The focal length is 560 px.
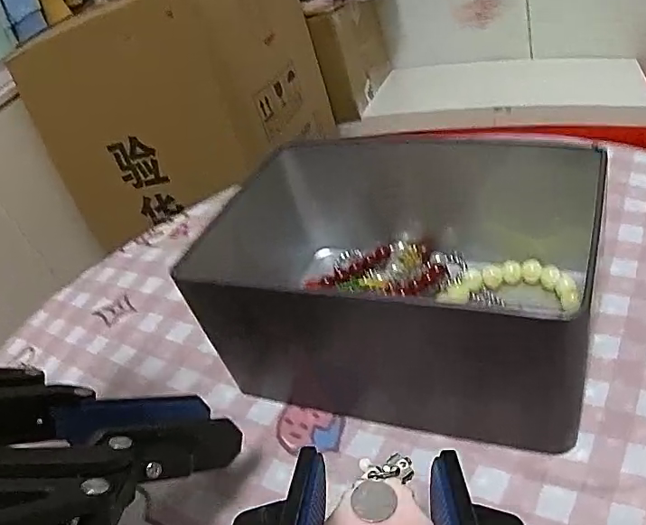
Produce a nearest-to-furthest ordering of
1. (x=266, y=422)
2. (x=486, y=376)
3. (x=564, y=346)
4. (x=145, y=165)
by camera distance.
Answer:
(x=564, y=346) < (x=486, y=376) < (x=266, y=422) < (x=145, y=165)

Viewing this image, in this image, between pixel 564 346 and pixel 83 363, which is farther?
pixel 83 363

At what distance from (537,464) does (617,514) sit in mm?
33

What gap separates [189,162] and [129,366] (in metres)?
0.666

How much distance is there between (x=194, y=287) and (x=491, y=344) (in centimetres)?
10.2

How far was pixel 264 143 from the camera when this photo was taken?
870 mm

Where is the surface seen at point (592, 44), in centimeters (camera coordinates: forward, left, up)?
(117.5, -63.4, 54.9)

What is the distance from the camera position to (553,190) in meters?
0.208

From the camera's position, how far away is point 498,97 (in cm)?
110.9

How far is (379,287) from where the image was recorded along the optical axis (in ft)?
0.813

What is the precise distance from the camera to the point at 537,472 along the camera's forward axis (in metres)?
0.166

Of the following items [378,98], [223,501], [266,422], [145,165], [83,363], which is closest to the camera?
[223,501]

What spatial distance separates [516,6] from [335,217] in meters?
1.181

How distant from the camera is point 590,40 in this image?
116.9 centimetres

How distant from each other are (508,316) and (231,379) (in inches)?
5.51

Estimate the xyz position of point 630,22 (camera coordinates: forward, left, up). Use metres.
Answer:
(1.100, -0.707, 0.598)

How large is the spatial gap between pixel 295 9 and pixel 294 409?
2.982 ft

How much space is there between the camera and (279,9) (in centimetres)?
90.4

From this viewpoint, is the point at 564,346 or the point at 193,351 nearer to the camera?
the point at 564,346

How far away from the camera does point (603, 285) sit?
21.9cm

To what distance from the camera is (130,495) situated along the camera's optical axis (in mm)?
130

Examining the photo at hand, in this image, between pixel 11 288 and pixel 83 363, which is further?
pixel 11 288

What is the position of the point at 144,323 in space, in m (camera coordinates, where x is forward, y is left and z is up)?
(0.290, 0.097, -0.031)
